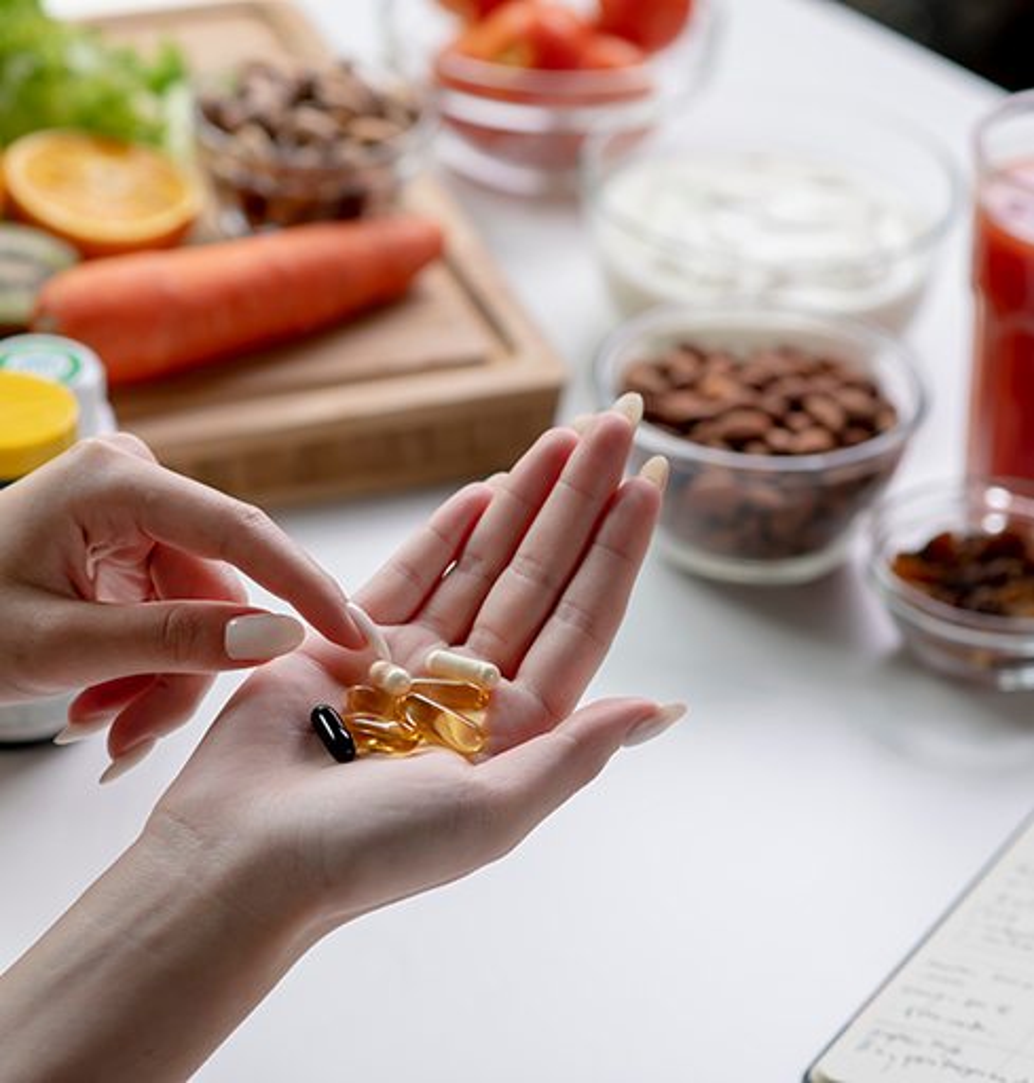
The carrot located at (231, 292) is more remote from the camera than the fish oil capsule located at (445, 724) by 25.1cm.
From the viewpoint, the bowl of yogurt located at (774, 210) is farther than pixel (582, 741) by approximately 36.9cm.
Looking at the white capsule located at (462, 669) and the bowl of nut located at (766, 432), what sits nearer the lens is the white capsule.
From the viewpoint of this photo, pixel (546, 49) is 129.6cm away.
Pixel (929, 925) and the bowl of nut located at (766, 432) are 20.1cm apart.
The vector from the fish oil capsule located at (445, 724) to the bowl of yogurt located at (774, 210) has a length of 38.8cm.
A straight line from the white capsule located at (462, 669) to the carrot located at (231, 292) would be 28.9cm long.
